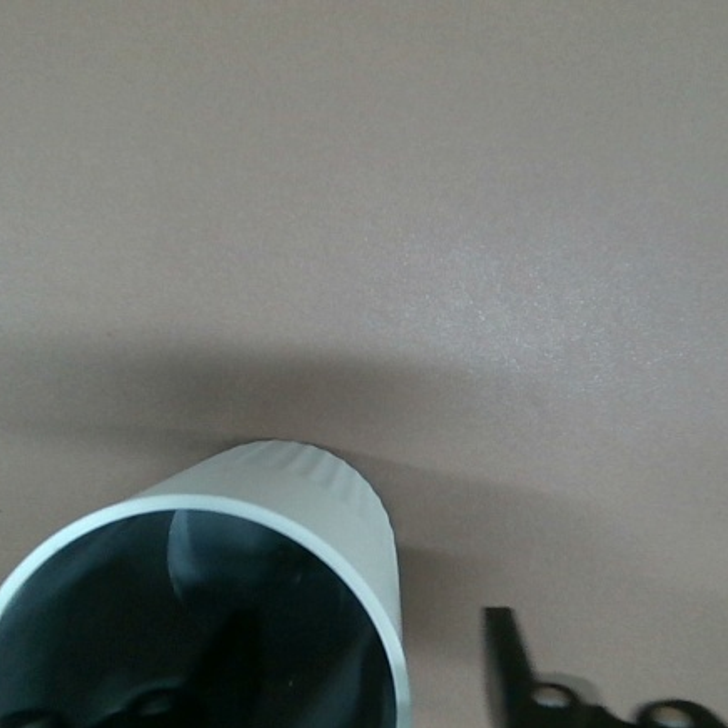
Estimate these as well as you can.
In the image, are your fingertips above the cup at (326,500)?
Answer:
no
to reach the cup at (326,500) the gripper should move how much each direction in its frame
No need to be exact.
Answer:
left 10 millimetres; up 37 millimetres; back 3 millimetres
